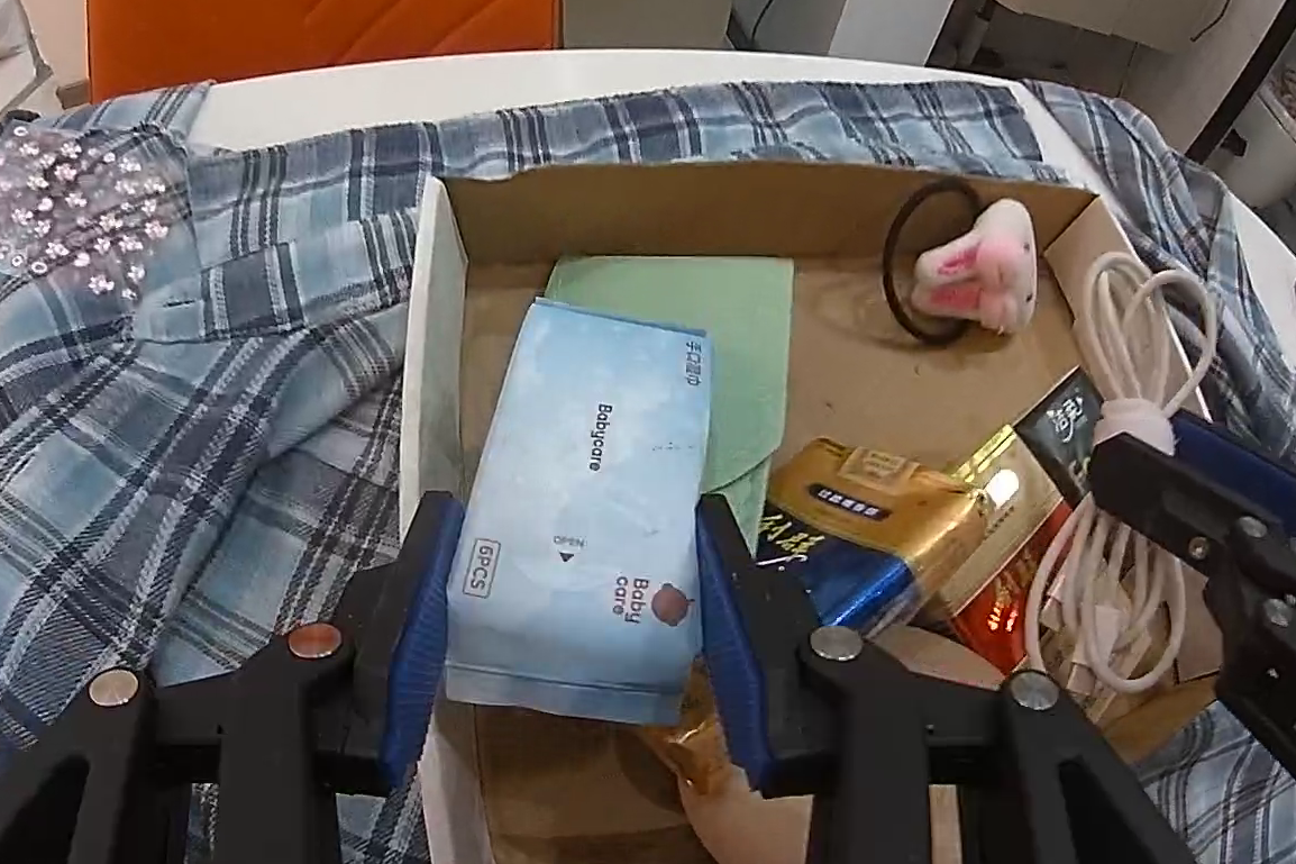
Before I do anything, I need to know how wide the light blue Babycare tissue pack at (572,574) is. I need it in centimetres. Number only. 3.8
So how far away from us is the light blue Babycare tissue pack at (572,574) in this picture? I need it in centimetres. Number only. 10.5
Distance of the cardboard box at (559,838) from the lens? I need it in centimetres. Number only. 12.9
